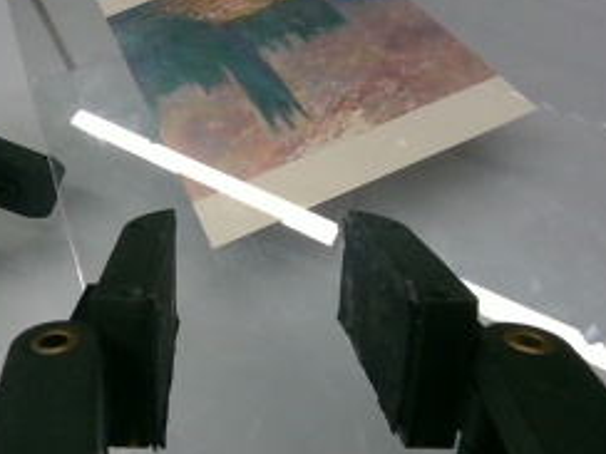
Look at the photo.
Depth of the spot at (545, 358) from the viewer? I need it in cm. About 7.4cm from the camera.
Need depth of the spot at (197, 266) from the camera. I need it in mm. Around 213mm.
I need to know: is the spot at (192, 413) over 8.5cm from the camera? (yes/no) yes
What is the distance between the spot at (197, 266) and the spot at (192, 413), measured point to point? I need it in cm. roughly 6.2cm
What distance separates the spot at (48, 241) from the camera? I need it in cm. Roughly 23.4cm.
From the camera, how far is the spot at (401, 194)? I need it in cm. 22.8cm from the camera.
